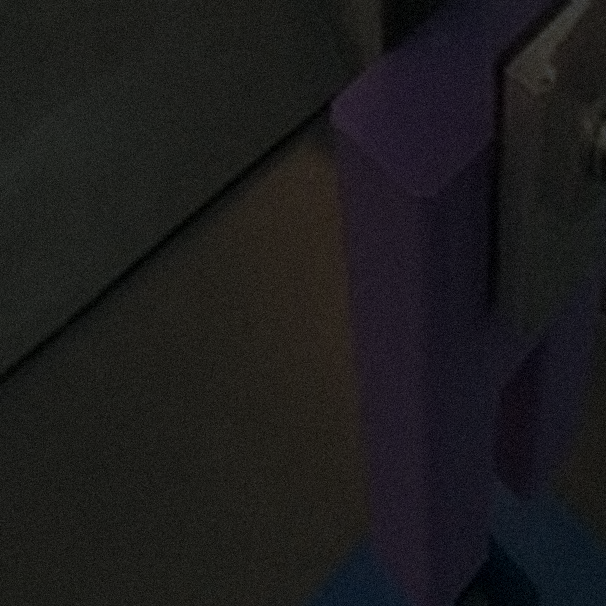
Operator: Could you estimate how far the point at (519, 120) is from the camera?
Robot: 118 mm.
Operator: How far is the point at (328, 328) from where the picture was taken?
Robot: 505 mm.
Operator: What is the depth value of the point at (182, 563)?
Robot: 444 mm.
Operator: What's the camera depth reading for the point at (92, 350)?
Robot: 529 mm.
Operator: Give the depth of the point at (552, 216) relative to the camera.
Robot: 127 mm.
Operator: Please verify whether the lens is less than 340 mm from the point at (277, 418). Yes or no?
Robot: No.
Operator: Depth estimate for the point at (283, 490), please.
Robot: 455 mm.
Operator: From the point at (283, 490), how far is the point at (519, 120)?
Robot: 352 mm.
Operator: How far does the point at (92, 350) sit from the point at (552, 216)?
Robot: 433 mm.
